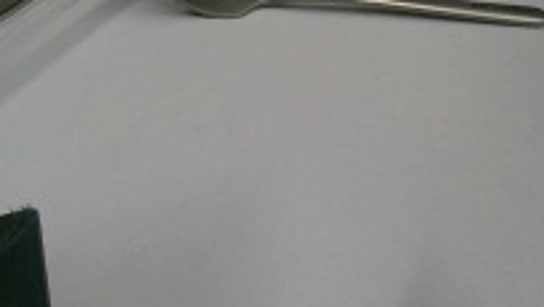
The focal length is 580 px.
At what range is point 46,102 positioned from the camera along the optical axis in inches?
7.51

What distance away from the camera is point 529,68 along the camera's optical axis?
0.767 ft

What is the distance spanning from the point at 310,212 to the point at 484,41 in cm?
12.4

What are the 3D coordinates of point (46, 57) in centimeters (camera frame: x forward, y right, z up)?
(20.6, -8.0, 3.4)

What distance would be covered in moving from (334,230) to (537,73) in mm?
122

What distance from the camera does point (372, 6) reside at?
0.248 metres

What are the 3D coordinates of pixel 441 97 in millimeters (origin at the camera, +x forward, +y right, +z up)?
(214, 62, 20)

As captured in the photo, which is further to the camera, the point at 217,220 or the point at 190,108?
the point at 190,108

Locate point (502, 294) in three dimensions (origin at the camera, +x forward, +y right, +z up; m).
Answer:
(0.157, 0.064, -0.039)

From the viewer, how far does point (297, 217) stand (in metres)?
0.169

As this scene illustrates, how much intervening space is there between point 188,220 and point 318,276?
0.040 metres

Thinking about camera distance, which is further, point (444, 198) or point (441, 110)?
point (441, 110)

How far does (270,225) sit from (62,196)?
60 millimetres

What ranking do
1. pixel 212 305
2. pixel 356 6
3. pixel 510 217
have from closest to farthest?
pixel 212 305, pixel 510 217, pixel 356 6

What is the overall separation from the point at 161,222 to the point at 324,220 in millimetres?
47

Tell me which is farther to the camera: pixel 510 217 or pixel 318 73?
pixel 318 73

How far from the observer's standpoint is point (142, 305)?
0.470 ft

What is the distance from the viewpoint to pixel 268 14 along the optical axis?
24.0 cm

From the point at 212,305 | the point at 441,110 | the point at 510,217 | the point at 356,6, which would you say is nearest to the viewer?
the point at 212,305

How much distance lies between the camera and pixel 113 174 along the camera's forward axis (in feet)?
0.564

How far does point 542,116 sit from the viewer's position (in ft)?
0.700

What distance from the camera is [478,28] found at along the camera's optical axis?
0.250 m
